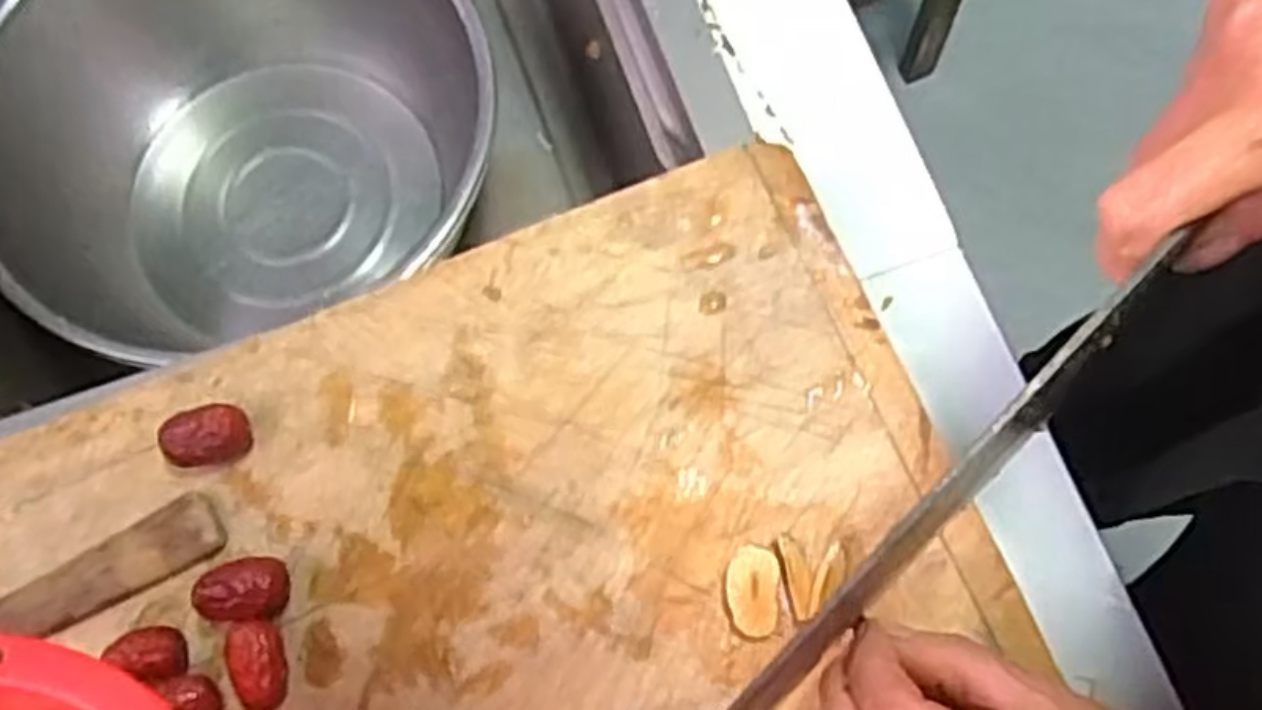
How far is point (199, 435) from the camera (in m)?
0.371
